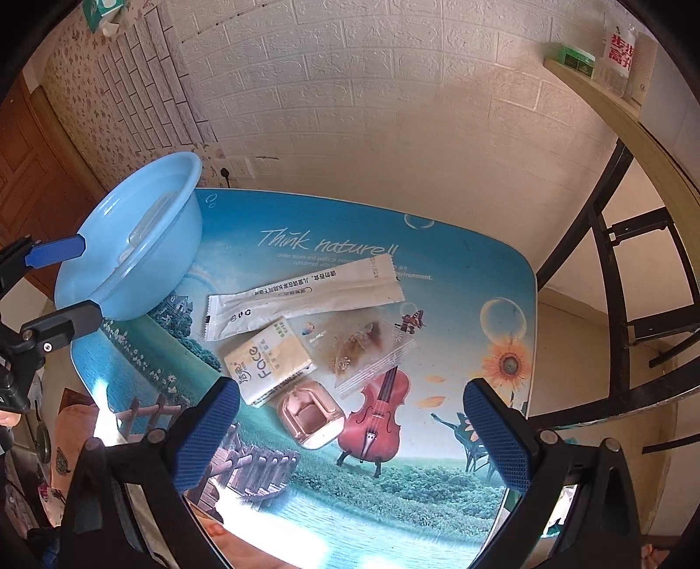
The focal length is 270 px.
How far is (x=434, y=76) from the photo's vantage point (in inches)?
14.38

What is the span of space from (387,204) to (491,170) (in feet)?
1.04

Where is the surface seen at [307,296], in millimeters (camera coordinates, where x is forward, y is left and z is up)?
(230, 37, 3)

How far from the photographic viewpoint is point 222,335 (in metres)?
0.22

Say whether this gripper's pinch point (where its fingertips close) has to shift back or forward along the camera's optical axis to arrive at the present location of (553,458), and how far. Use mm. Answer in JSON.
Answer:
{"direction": "back", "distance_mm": 79}

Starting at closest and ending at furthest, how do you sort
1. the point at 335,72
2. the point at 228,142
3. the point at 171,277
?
1. the point at 171,277
2. the point at 335,72
3. the point at 228,142

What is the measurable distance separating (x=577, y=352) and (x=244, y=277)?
1038 millimetres

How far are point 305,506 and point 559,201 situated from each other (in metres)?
0.73

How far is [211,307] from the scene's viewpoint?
23.8 centimetres

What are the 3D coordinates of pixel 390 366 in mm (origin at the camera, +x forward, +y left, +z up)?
(207, -32, -52)

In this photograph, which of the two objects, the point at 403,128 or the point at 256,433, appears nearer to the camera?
the point at 256,433

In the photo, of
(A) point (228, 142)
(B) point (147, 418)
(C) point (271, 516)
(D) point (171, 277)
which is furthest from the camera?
(A) point (228, 142)

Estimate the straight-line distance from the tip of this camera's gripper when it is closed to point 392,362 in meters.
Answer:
0.09

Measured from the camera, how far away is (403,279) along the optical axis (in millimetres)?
246

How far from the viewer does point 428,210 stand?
68.5cm

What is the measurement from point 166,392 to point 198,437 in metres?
0.19

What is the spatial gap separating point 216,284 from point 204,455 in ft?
0.74

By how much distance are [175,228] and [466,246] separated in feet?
0.98

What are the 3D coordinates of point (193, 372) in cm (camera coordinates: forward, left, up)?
(21.5, 14.8, -6.7)

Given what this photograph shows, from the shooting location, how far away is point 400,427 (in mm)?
182

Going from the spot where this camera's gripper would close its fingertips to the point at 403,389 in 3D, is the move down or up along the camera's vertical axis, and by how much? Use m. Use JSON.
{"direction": "down", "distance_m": 0.032}

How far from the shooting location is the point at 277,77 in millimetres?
459

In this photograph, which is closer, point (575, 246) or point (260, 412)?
point (260, 412)

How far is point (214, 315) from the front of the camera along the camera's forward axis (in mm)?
233

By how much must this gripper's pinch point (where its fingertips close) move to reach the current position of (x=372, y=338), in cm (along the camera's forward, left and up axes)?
(8.9, -1.7, 0.5)

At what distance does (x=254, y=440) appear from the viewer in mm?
183
